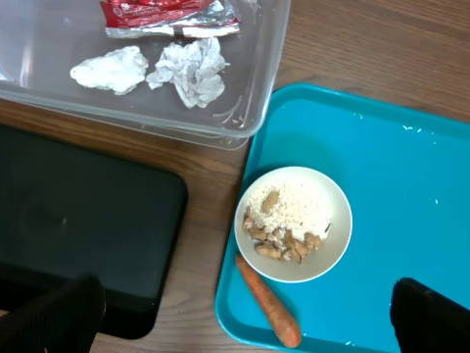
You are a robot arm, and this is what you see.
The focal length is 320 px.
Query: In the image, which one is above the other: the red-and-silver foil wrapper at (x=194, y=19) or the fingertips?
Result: The red-and-silver foil wrapper at (x=194, y=19)
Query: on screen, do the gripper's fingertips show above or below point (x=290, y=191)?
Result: Below
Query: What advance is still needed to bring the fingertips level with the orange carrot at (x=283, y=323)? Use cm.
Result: 17.4 cm
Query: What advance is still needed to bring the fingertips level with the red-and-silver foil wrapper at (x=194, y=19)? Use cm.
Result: 26.7 cm
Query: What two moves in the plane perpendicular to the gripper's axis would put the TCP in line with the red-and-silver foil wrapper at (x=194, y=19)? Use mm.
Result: Left by 52 mm, up by 75 mm
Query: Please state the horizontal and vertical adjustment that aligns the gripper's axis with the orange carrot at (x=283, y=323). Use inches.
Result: Right by 1.5 in, down by 9.0 in
